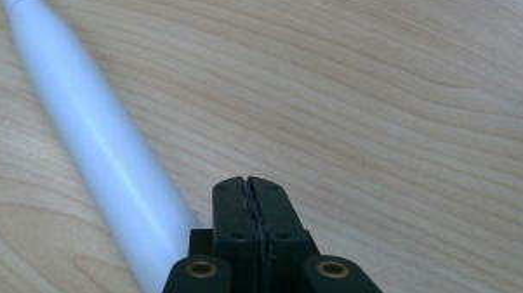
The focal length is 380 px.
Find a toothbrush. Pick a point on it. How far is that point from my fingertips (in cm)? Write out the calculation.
Where the fingertips would meet: pixel (242, 205), depth ~ 11.2 cm
Toothbrush: pixel (98, 139), depth ~ 13.0 cm
Forward = object depth - fingertip depth = 13.0 - 11.2 = 1.8 cm
Right of the fingertips ~ -4.8 cm
Down from the fingertips ~ -2.2 cm
Straight-line distance = sqrt(forward**2 + right**2 + down**2) = sqrt(1.8**2 + (-4.8)**2 + (-2.2)**2) = 5.6 cm
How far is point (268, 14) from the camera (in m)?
0.17
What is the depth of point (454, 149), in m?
0.14
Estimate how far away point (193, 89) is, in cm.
15.3
